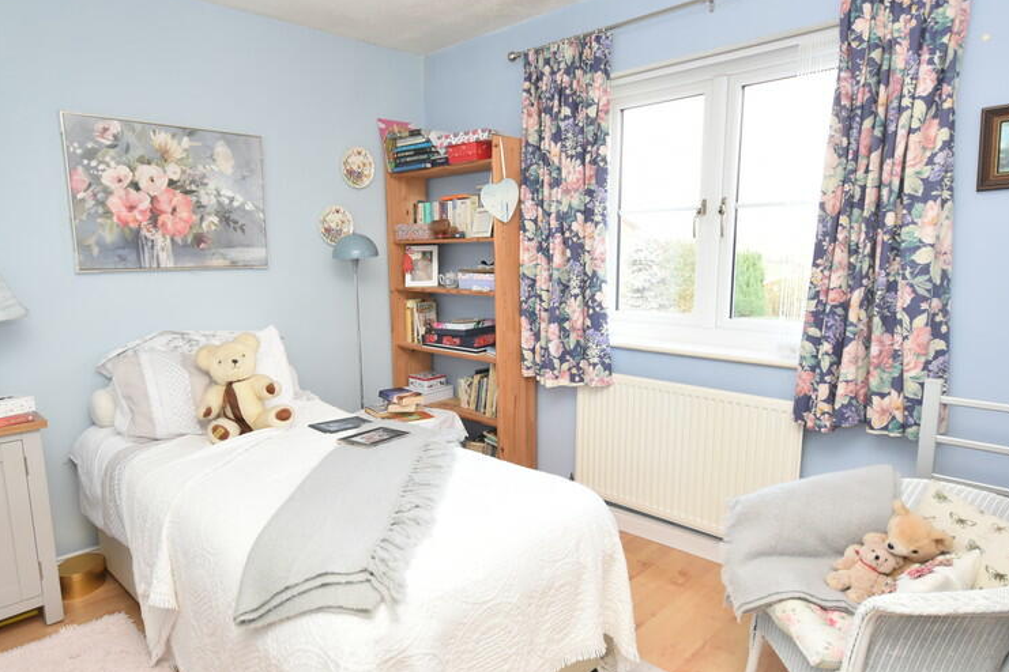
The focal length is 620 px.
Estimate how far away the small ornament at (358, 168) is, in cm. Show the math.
Edges: (358, 146), (358, 189)
Actual span: about 22.4 cm
Apparent span = 189 - 146 = 43 px
Depth = focal length * actual span / apparent span = 620 * 22.4 / 43 = 323.0 cm
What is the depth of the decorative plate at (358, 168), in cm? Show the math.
Edges: (358, 146), (358, 189)
Actual span: about 22.4 cm
Apparent span = 189 - 146 = 43 px
Depth = focal length * actual span / apparent span = 620 * 22.4 / 43 = 323.0 cm
